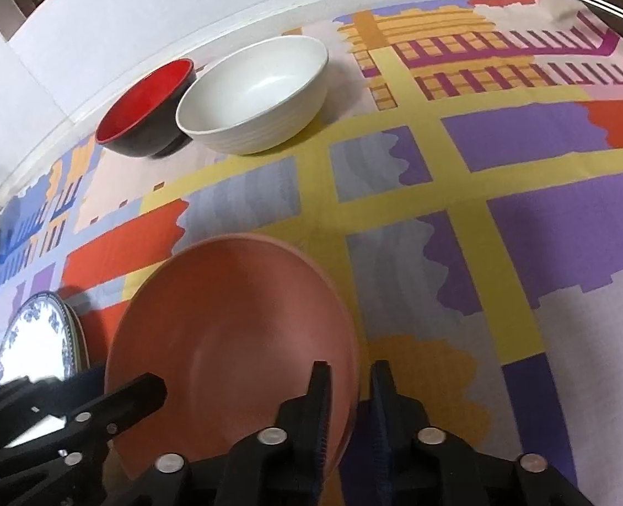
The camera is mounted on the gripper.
Please tell me the depth of the spot at pixel <318, 251> as seen from the camera. Answer in cm.

19.7 cm.

Let me know the depth of the spot at pixel <113, 366>. Answer in cm.

14.3 cm.

Can you tell how far the spot at pixel <155, 432> is from the camera? Answer in cm.

14.0 cm.

how far away is the spot at pixel <531, 204> from the camera in this shot
Answer in cm.

16.8 cm.

Distance of the spot at pixel <113, 366> relative to the spot at pixel <312, 436>? Answer in cm.

12.0 cm.

